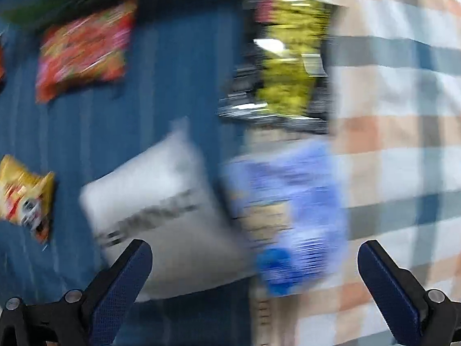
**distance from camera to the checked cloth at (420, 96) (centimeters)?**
17.5 centimeters

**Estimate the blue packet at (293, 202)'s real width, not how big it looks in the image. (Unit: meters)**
0.055 meters

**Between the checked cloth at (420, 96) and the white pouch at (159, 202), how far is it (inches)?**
8.5 inches

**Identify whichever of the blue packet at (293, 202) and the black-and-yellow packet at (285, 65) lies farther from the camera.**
the black-and-yellow packet

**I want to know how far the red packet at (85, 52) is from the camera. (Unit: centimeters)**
16.6 centimeters

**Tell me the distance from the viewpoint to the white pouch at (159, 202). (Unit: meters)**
0.134 meters

